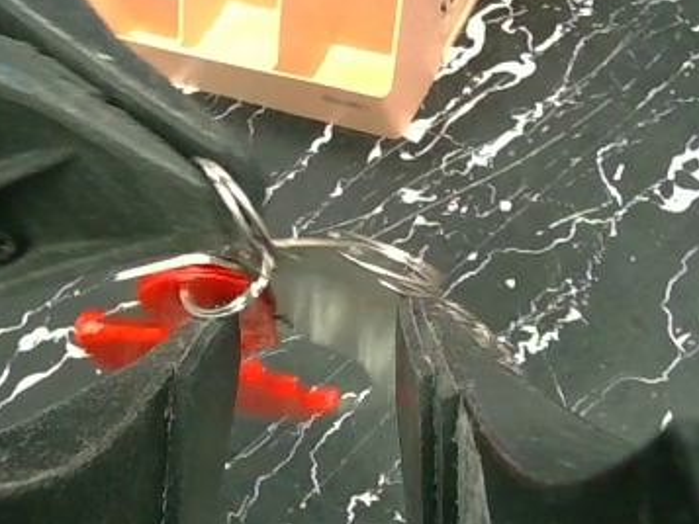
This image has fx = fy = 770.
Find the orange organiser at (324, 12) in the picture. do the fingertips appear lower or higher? lower
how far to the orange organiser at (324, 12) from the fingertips 37.6 cm
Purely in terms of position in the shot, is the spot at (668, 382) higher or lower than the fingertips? lower
